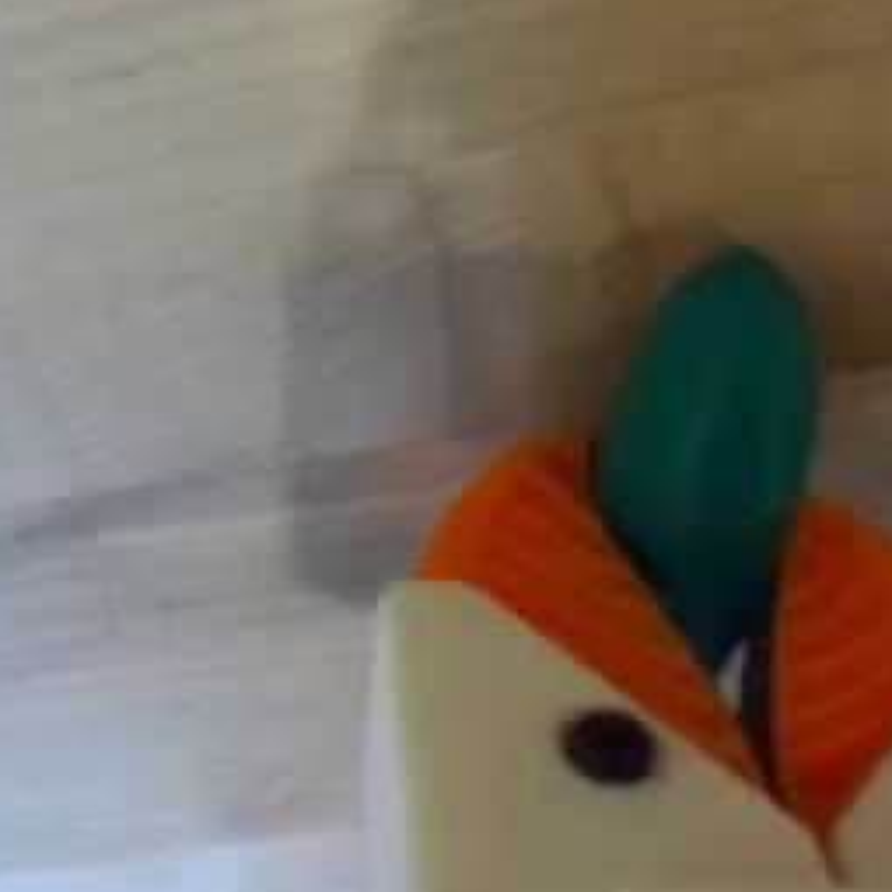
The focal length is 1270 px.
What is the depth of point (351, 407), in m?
0.19
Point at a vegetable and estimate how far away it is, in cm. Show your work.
Pixel: (708, 428)
Opposite edges: (600, 424), (806, 481)
Span in pixels = √((806 − 600)² + (481 − 424)²) = 214 px
Real span ≈ 2.9 cm
Depth = focal length × real span / span in pixels = 1270 × 2.9 / 214 = 17.2 cm
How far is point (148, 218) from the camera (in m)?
0.17
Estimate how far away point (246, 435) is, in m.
0.20
